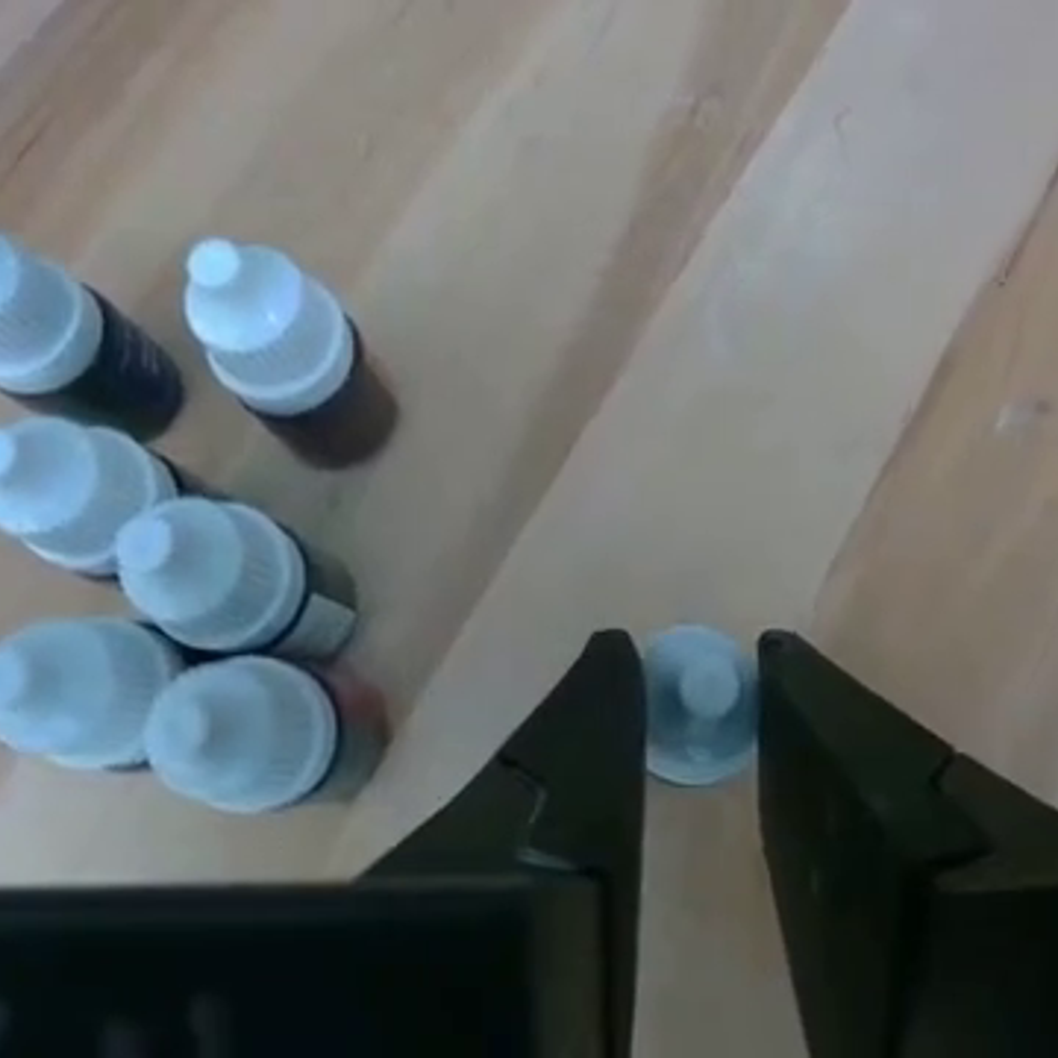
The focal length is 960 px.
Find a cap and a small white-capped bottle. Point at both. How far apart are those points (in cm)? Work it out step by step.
Cap: at (239, 724), depth ≈ 10.3 cm
Small white-capped bottle: at (30, 327), depth ≈ 11.9 cm
Difference in the image plane ≈ 5.7 cm
Depth difference = 11.9 − 10.3 = 1.6 cm
Total distance = √(difference in the image plane² + depth difference²) = √(5.7² + 1.6²) = 5.9 cm
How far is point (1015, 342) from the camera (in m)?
0.15
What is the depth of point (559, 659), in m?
0.14
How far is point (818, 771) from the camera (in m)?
0.08
